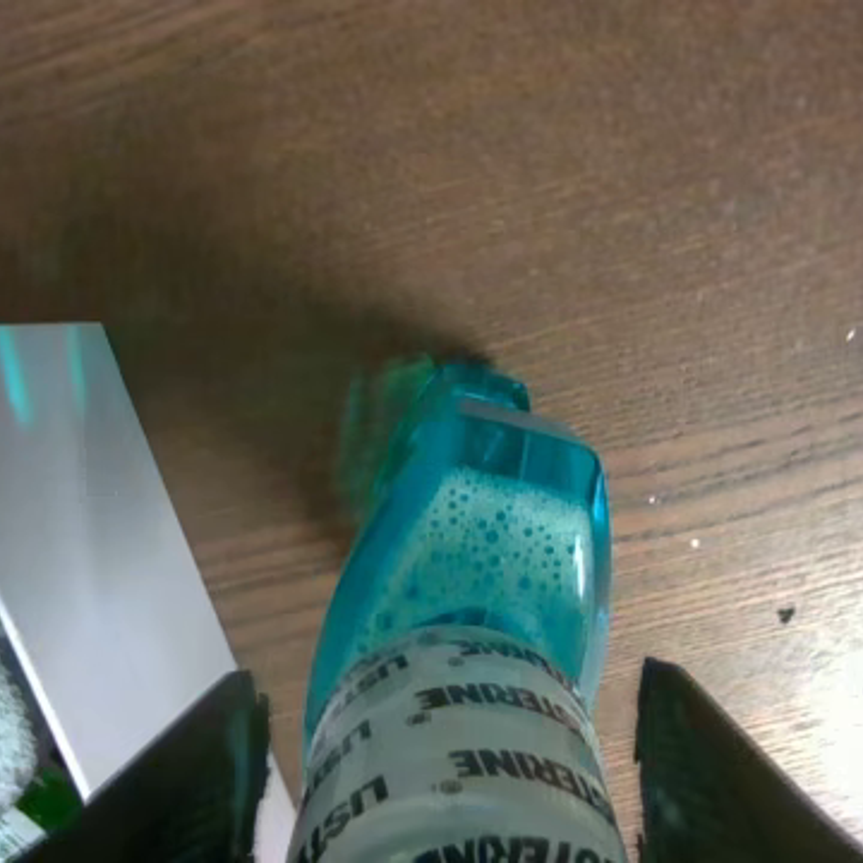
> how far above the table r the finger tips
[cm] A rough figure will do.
The tips are 14 cm up.
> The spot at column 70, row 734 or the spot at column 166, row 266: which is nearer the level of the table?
It's the spot at column 166, row 266.
